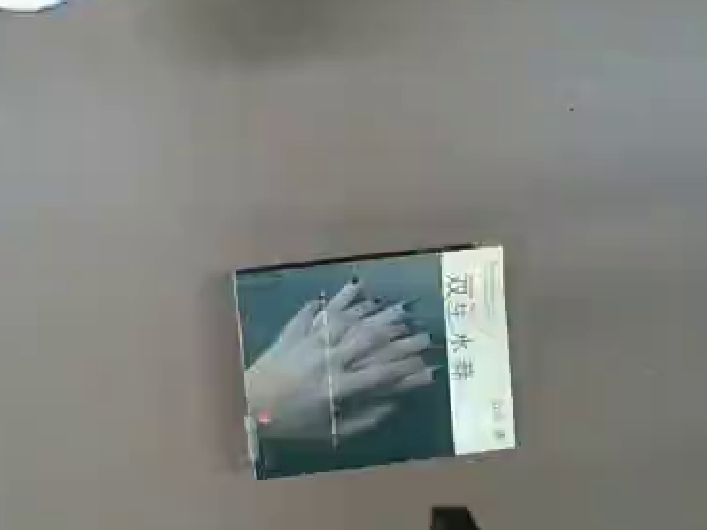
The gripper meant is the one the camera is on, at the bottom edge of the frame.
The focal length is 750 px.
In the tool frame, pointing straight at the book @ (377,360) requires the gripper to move down.
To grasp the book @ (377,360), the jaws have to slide right.
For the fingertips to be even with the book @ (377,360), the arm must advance 16.5 in.
